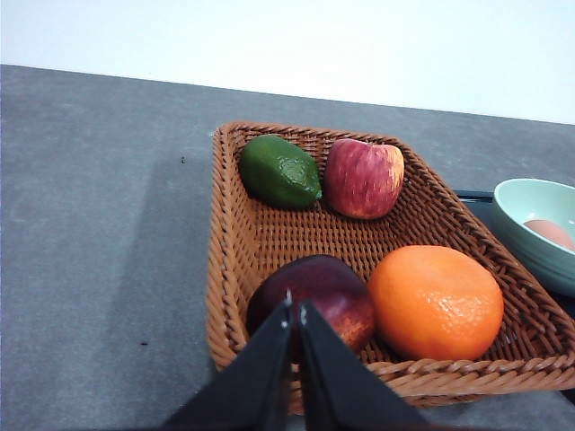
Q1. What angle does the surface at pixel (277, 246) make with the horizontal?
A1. About 1°

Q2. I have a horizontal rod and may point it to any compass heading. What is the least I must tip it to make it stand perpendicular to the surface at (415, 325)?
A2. About 23°

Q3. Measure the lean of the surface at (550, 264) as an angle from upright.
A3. About 16°

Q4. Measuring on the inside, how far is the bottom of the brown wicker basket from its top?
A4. About 5.6 cm

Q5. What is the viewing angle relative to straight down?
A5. About 58°

